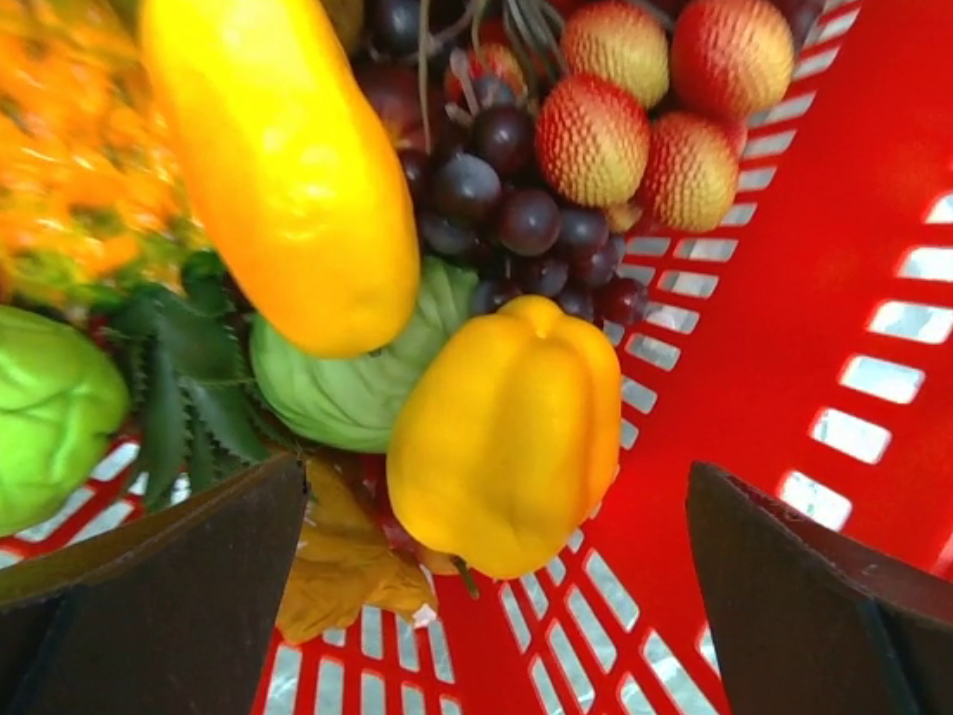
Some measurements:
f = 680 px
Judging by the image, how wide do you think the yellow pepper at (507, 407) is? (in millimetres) 73 mm
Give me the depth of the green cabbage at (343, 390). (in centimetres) 23.8 cm
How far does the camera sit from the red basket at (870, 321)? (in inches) 6.9 in
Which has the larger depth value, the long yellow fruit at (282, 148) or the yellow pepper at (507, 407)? the yellow pepper
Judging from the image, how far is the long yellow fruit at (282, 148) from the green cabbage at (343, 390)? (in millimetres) 91 mm
